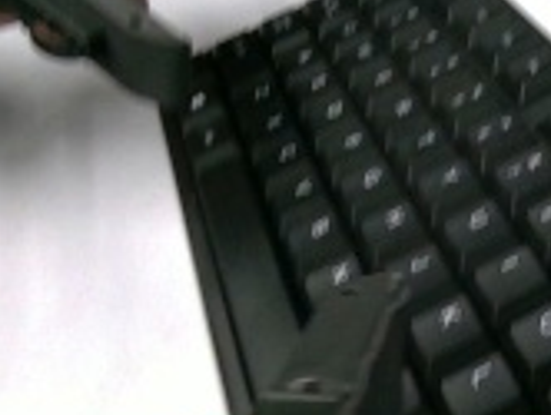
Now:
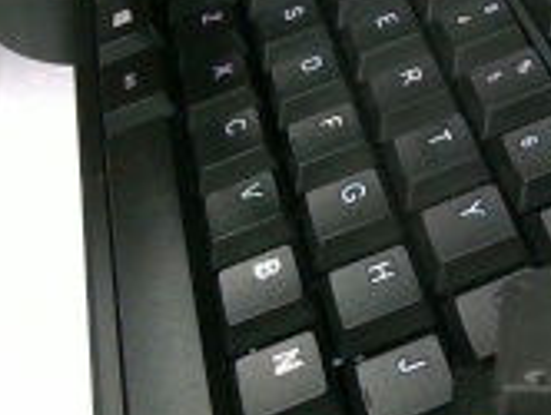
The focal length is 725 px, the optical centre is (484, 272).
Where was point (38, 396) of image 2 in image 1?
[160, 344]
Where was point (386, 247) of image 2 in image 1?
[396, 205]
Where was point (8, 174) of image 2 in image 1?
[118, 216]
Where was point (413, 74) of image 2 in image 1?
[405, 107]
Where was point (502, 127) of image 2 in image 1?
[466, 130]
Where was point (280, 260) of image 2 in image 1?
[328, 223]
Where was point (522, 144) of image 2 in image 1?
[479, 136]
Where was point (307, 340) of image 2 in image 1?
[349, 262]
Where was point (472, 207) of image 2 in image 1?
[450, 174]
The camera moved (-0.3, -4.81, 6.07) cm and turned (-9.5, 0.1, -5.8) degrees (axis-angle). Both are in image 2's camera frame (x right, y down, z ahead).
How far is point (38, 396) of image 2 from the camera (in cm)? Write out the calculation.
Same point in image 1: (160, 344)
Lens distortion: small
Corrected for the turn = (160, 344) rotated by (9.5, -0.1, 5.8) degrees = (159, 190)
Parallax in y = 190 − 396 = -206 px
Pixels from centre = 190 − 272 = -82 px
Depth = (focal length × move down − pixels from centre × move ahead) ÷ parallax = (725 × (-4.81) − (-82) × 6.07) ÷ (-206) = (-3487.25 − (-497.74)) ÷ (-206) = -2989.51 ÷ (-206) = 14.5 cm
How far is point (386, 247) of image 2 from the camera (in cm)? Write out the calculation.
Same point in image 1: (396, 205)
Lens distortion: small
Corrected for the turn = (396, 205) rotated by (9.5, -0.1, 5.8) degrees = (406, 72)
Parallax in y = 72 − 247 = -175 px
Pixels from centre = 72 − 272 = -200 px
Depth = (focal length × move down − pixels from centre × move ahead) ÷ parallax = (725 × (-4.81) − (-200) × 6.07) ÷ (-175) = (-3487.25 − (-1214)) ÷ (-175) = -2273.25 ÷ (-175) = 13.0 cm
